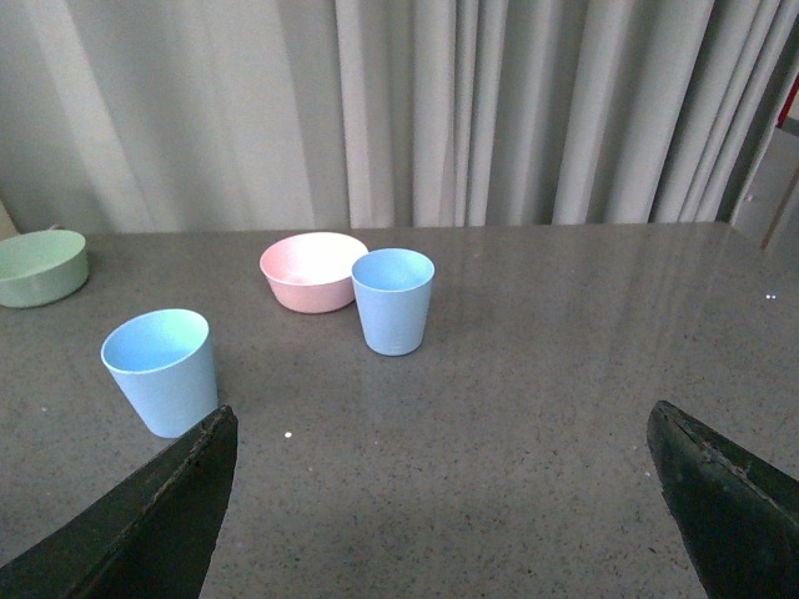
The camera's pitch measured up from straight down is 57°.
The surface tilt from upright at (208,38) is 4°.
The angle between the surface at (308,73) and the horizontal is 87°.
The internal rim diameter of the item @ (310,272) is 0.11 m.
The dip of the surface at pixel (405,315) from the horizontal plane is 81°.
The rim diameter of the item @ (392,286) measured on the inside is 0.07 m.
